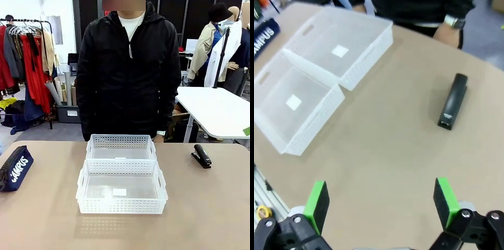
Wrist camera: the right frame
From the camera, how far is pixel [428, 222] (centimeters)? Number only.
35.8
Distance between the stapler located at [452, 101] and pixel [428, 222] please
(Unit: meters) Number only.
0.251
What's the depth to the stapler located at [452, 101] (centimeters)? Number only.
38.9
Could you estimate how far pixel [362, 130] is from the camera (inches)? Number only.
18.4
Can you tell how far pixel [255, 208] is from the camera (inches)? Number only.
23.9
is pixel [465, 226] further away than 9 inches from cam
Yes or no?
No
